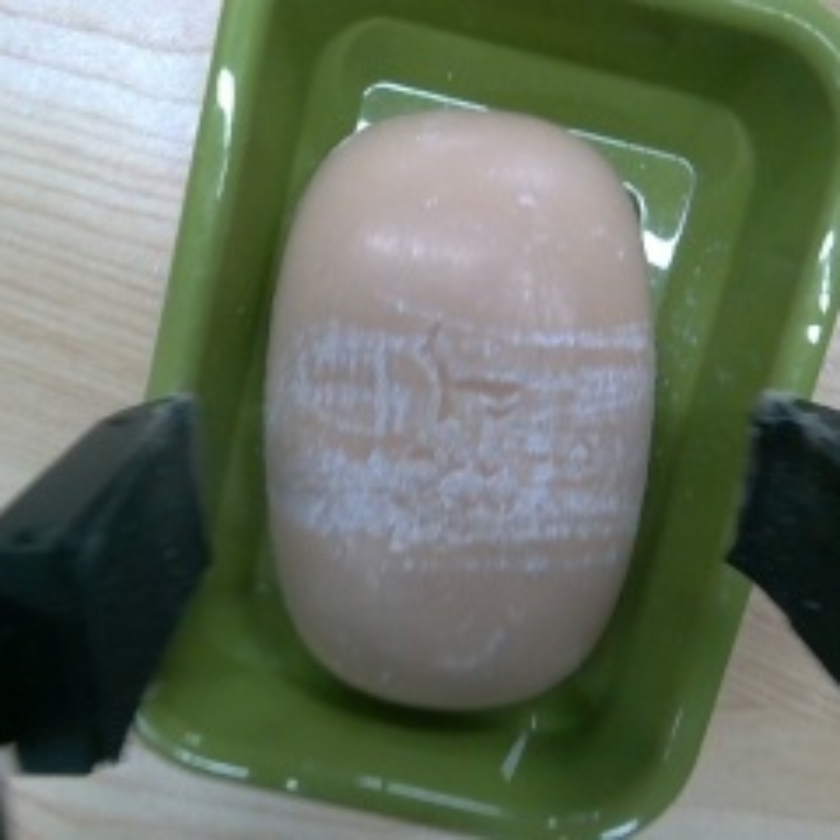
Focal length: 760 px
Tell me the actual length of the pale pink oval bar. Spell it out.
seven centimetres

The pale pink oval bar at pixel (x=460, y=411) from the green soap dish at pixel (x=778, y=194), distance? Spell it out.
seven centimetres

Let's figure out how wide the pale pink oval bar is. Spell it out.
four centimetres

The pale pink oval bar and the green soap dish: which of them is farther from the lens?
the green soap dish

